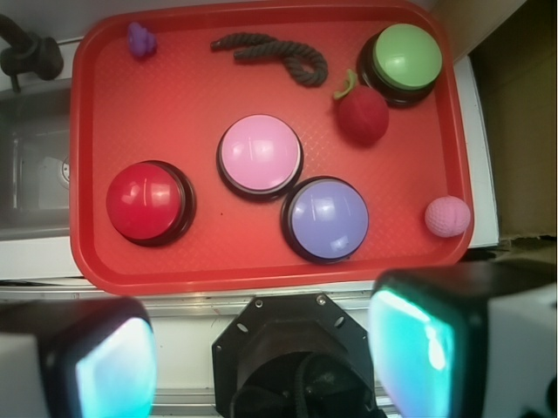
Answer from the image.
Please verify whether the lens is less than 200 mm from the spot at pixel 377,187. No
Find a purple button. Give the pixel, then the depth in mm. 330,218, 262 mm
